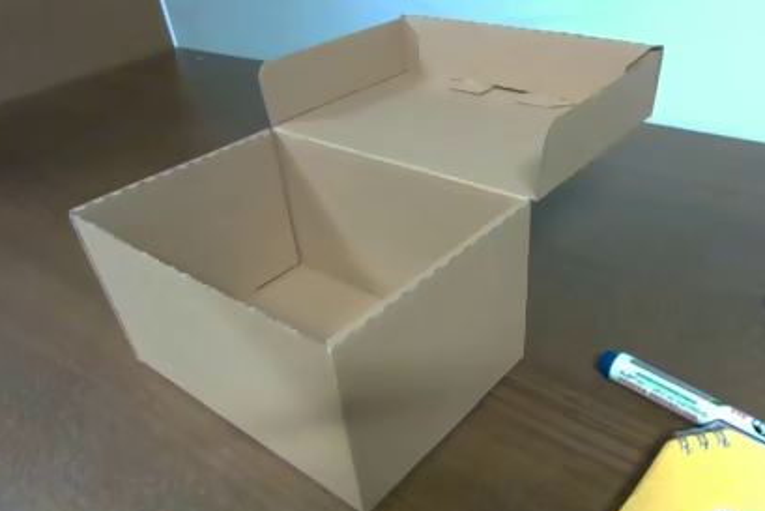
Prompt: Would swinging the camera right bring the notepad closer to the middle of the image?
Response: yes

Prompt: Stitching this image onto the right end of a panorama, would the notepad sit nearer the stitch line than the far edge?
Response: no

